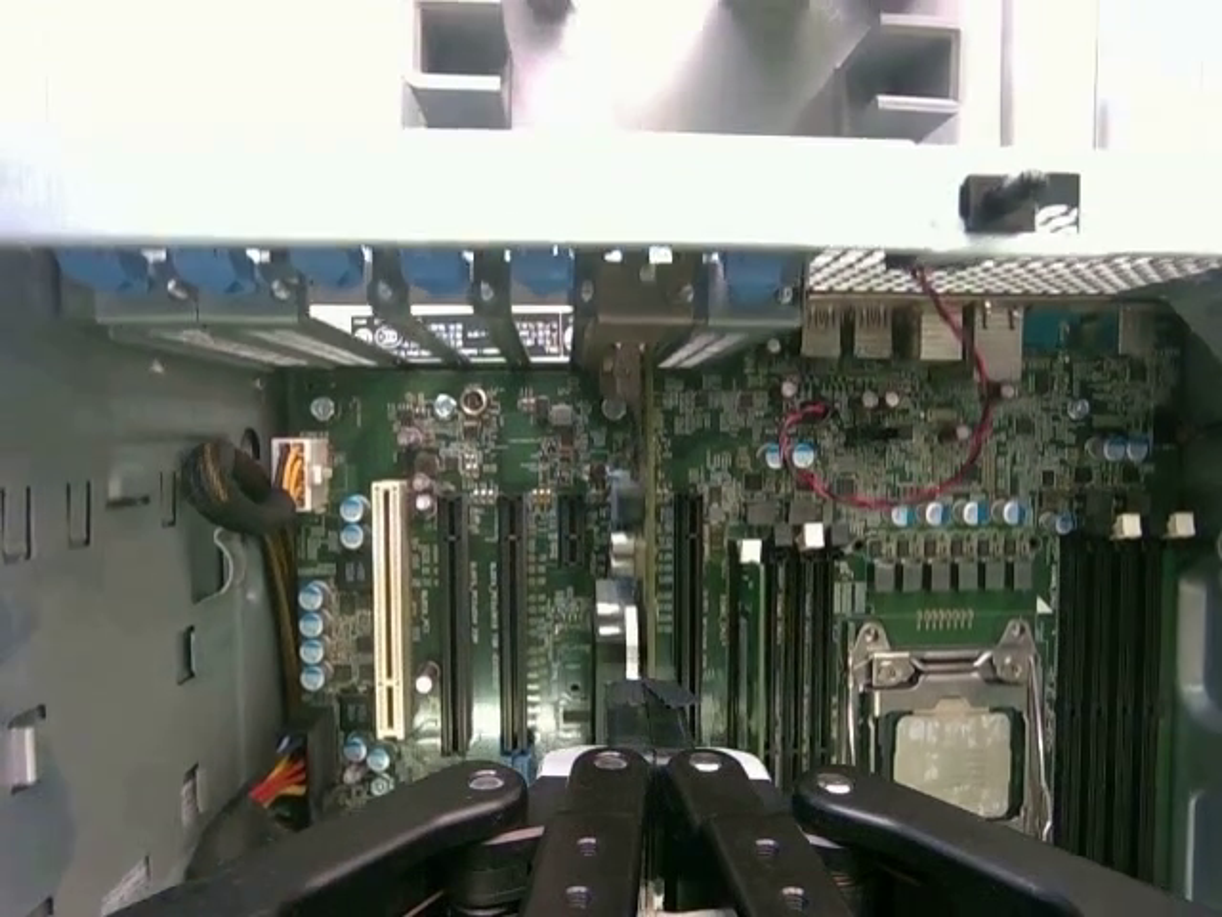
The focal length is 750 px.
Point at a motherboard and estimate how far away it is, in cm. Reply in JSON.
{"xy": [846, 587], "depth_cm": 27.0}
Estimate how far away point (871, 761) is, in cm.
26.9
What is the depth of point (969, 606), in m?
0.273
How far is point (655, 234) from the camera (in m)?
0.112
